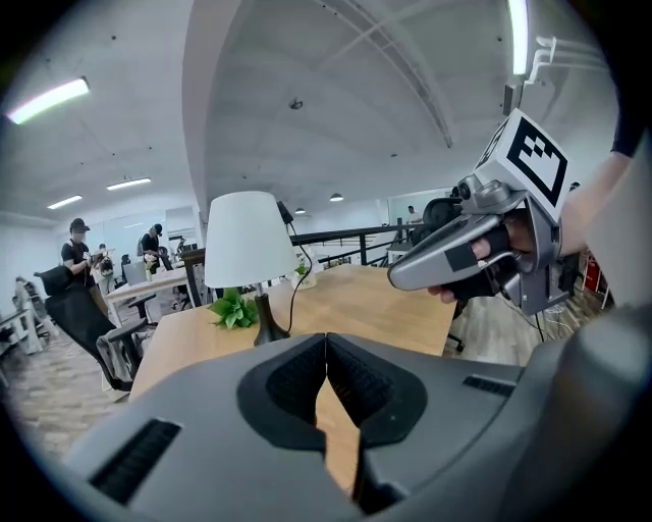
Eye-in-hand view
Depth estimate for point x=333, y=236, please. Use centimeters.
Approximately 138.0 cm.
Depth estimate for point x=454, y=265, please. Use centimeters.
Approximately 10.6 cm.
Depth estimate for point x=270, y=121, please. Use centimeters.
Approximately 265.4 cm.
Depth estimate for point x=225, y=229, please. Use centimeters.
Approximately 25.2 cm.
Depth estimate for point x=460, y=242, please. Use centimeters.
Approximately 10.3 cm.
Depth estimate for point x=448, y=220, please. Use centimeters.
Approximately 80.4 cm.
